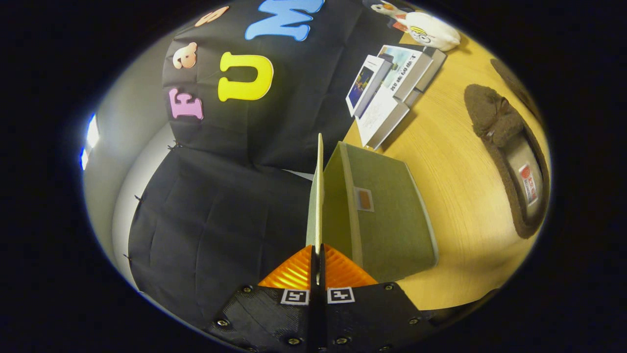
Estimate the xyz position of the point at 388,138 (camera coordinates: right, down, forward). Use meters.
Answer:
(0.200, -0.142, 0.409)

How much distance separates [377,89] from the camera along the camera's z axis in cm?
35.4

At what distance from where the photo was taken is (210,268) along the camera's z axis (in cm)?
54.9

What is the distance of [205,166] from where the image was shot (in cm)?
88.5

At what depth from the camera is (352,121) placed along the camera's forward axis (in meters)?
0.764

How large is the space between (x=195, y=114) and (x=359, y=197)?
1.115 metres

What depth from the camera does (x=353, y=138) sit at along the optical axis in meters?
0.695

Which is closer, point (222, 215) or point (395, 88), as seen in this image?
point (395, 88)

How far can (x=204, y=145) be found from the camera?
3.093 feet

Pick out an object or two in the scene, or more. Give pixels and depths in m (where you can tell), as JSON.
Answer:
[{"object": "storage box", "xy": [379, 215], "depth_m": 0.213}, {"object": "black cloth wall", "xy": [220, 205], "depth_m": 0.788}, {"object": "brown slipper", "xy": [510, 157]}, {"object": "white stuffed toy", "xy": [425, 29]}, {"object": "box lid", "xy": [319, 190]}, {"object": "wooden table", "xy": [456, 195]}]

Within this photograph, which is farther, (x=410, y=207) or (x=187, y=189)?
(x=187, y=189)

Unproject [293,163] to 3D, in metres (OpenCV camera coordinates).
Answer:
(-0.166, -0.147, 1.083)

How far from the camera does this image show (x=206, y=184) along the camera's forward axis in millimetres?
822

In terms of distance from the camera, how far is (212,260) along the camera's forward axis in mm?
587

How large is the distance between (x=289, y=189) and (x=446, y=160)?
912 millimetres

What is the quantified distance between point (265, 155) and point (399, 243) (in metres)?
1.001

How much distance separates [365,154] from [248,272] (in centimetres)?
79.4

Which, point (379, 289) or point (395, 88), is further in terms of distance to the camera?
point (395, 88)
